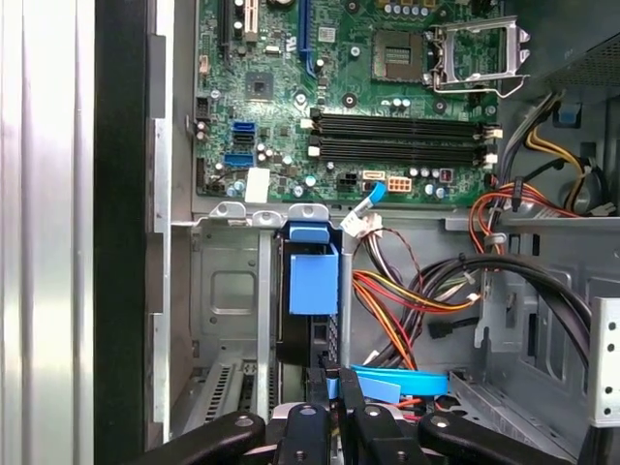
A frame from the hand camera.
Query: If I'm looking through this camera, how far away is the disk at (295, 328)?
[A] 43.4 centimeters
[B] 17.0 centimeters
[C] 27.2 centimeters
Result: B
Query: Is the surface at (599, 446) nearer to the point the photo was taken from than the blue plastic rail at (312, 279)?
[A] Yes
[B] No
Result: B
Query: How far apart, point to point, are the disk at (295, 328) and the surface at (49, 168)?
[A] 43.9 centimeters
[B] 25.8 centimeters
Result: B
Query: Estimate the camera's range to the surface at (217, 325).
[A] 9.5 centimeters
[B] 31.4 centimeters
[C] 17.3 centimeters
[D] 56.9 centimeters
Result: B
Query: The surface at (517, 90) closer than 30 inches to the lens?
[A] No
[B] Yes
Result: B
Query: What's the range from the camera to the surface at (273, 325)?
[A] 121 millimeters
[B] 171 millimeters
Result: B
